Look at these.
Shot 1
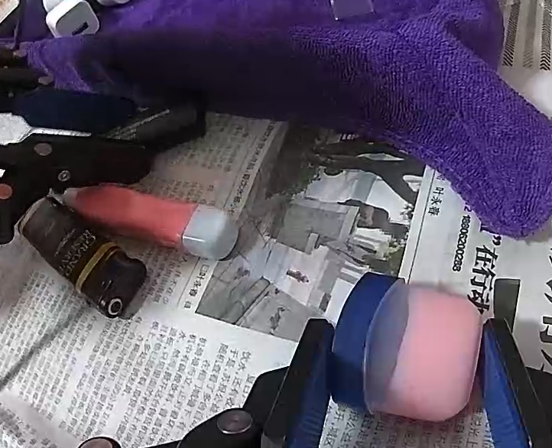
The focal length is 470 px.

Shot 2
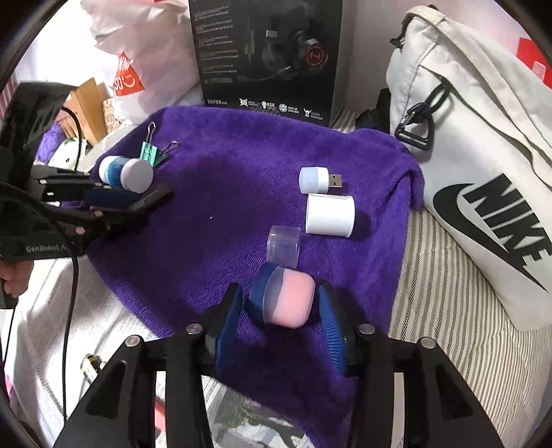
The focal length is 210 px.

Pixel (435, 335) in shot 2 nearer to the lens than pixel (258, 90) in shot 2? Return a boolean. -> True
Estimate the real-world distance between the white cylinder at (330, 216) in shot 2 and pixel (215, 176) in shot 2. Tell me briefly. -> My estimate is 4.7 inches.
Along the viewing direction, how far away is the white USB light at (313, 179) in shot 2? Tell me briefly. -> The white USB light at (313, 179) in shot 2 sits about 6.4 inches away.
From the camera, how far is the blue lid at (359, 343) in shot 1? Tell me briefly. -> 4.1 inches, roughly.
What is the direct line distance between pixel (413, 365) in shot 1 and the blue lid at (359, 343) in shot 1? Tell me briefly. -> About 0.5 inches.
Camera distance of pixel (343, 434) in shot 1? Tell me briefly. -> Roughly 4.5 inches from the viewpoint.
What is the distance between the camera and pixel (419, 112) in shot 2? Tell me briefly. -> Pixel (419, 112) in shot 2 sits about 4.5 inches away.
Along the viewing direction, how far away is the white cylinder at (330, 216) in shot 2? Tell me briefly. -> Its depth is about 5.4 inches.
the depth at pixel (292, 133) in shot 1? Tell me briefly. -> Depth: 7.0 inches.
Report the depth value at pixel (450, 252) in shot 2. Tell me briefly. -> Pixel (450, 252) in shot 2 sits about 5.9 inches away.
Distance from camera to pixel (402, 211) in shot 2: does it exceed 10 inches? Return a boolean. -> False
